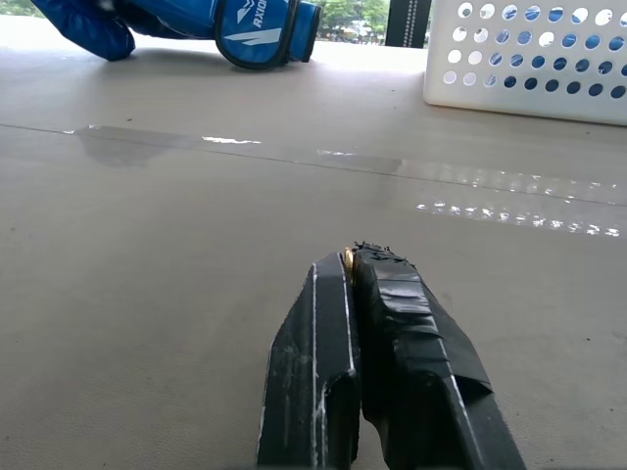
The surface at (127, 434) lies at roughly 0.093 m from the camera.
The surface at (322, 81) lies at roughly 0.356 m from the camera.
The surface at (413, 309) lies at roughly 0.067 m from the camera.
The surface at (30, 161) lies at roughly 0.209 m from the camera.
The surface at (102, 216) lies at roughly 0.169 m from the camera.
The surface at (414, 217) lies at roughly 0.174 m from the camera.
